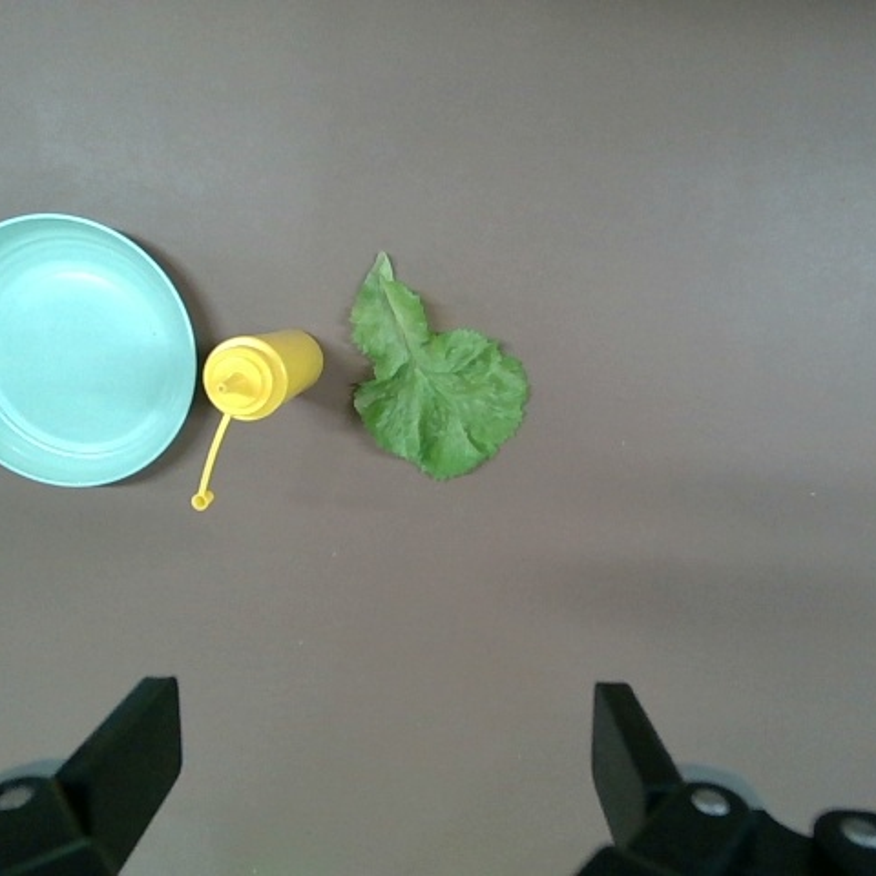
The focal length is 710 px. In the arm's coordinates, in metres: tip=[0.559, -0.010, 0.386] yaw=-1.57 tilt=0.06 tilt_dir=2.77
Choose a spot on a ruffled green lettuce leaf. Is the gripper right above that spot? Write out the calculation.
Ruffled green lettuce leaf: pixel (438, 387)
Where the gripper would land: (430, 433)
Gap right in the image: about 0.006 m
Gap up in the image: about 0.034 m
Image right, in the arm's axes = (cos(yaw), sin(yaw)) = (cos(-1.57), sin(-1.57)) = (0.001, -1.000)
Image up, in the arm's axes = (-sin(yaw), cos(yaw)) = (1.000, 0.001)
Move = gap right * image right + gap up * image up = 0.006 * (0.001, -1.000) + 0.034 * (1.000, 0.001) = (0.034, -0.006) m
New position = tip + move = (0.559, -0.010) + (0.034, -0.006) = (0.593, -0.016) m
Distance to move = sqrt(0.034^2 + (-0.006)^2) = 0.035 m
Lined up (within 0.02 m)? 0.035 >= 0.02, so no
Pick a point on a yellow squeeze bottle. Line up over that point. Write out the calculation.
Yellow squeeze bottle: pixel (267, 373)
Where the gripper would land: (430, 433)
Gap right in the image: about -0.087 m
Gap up in the image: about 0.057 m
Image right, in the arm's axes = (cos(yaw), sin(yaw)) = (cos(-1.57), sin(-1.57)) = (0.001, -1.000)
Image up, in the arm's axes = (-sin(yaw), cos(yaw)) = (1.000, 0.001)
Move = gap right * image right + gap up * image up = -0.087 * (0.001, -1.000) + 0.057 * (1.000, 0.001) = (0.057, 0.087) m
New position = tip + move = (0.559, -0.010) + (0.057, 0.087) = (0.616, 0.077) m
Distance to move = sqrt(0.057^2 + 0.087^2) = 0.104 m
Already lined up (within 0.02 m)? 0.104 >= 0.02, so no
